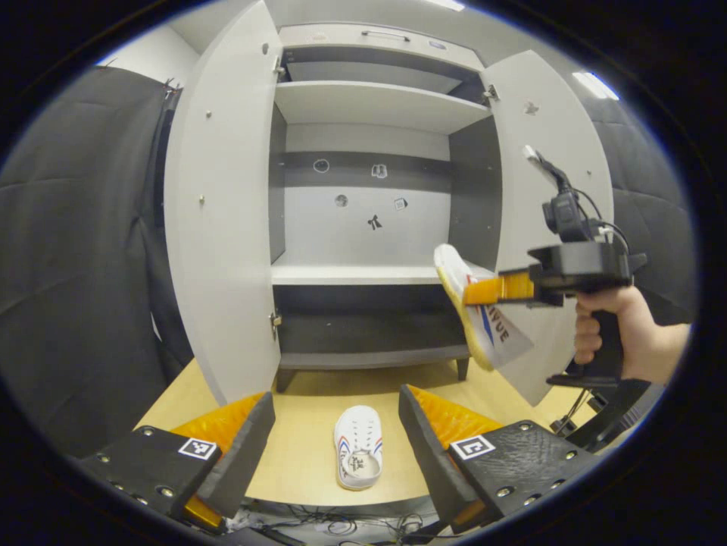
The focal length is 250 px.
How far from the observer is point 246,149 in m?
0.259

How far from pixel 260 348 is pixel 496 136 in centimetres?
71.6

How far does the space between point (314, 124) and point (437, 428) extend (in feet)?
2.502

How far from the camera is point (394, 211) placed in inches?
26.83

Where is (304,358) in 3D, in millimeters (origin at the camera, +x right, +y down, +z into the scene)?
(-121, 207, 475)

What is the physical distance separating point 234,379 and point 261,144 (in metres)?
0.396

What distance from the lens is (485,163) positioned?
1.635ft

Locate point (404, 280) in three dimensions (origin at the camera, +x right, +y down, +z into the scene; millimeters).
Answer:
(77, 15, 447)

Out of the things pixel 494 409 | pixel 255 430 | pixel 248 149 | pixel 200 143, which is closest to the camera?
pixel 255 430

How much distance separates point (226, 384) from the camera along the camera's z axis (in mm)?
228

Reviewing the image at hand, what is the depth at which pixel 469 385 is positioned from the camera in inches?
21.12

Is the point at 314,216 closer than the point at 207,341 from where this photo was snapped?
No

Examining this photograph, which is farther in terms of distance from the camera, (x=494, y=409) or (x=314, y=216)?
(x=314, y=216)

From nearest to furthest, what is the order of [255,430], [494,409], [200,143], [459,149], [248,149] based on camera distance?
[255,430] < [200,143] < [248,149] < [494,409] < [459,149]

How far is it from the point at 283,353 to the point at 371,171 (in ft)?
1.930

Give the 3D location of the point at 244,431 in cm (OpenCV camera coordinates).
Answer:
(-5.7, 9.3, 8.7)

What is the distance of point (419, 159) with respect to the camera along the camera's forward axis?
64.5 cm

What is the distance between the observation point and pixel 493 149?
1.488 feet

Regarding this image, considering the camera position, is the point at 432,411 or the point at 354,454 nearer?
the point at 432,411

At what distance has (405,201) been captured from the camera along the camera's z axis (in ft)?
2.225

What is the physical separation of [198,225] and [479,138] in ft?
2.182

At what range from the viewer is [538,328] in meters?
0.365

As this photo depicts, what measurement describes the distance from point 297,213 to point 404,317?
0.450m
